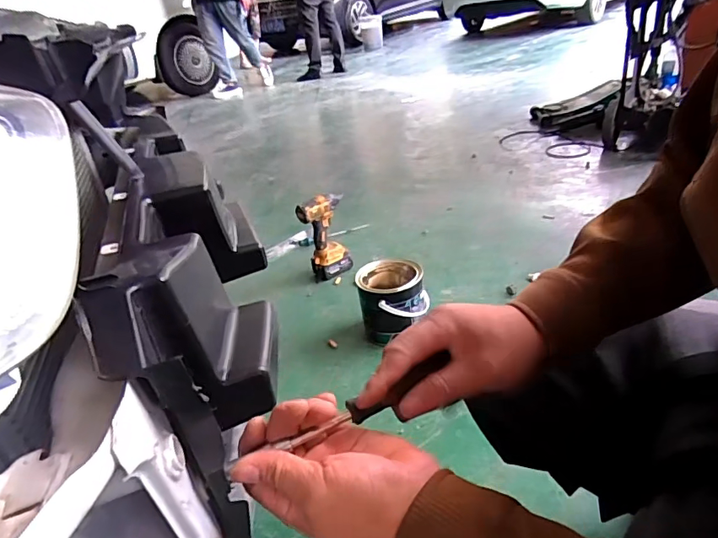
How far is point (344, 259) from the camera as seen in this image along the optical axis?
146.9 cm

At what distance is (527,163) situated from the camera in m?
2.036

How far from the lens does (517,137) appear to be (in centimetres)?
227.1

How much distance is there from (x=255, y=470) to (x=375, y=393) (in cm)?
9.9

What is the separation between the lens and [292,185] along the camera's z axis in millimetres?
2213

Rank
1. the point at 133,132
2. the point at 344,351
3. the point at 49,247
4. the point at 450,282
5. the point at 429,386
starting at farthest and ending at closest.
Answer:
the point at 450,282 > the point at 344,351 > the point at 133,132 > the point at 429,386 > the point at 49,247

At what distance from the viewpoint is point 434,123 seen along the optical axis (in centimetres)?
276.7

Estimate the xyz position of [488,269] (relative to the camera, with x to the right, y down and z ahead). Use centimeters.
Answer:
(36.4, 0.1, 134.5)

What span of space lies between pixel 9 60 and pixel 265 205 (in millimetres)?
1632

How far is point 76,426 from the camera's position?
0.913ft

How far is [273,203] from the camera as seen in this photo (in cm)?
200.6

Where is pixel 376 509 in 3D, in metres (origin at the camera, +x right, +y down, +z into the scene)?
(0.011, 0.151, 0.296)

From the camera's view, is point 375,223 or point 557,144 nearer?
point 375,223

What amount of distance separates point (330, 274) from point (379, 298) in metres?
0.388

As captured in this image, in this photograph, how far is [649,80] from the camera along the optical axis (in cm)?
232.3

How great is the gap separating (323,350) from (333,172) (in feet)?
4.474

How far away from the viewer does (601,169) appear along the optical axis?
184.1 centimetres

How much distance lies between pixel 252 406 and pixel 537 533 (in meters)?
0.257

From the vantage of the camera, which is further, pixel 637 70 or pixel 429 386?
pixel 637 70

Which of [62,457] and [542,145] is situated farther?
[542,145]

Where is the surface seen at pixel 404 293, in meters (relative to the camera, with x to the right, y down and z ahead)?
(0.104, 0.055, 1.091)

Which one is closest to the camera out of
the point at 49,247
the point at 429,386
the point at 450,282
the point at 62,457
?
the point at 49,247

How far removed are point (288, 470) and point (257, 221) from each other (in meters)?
1.599
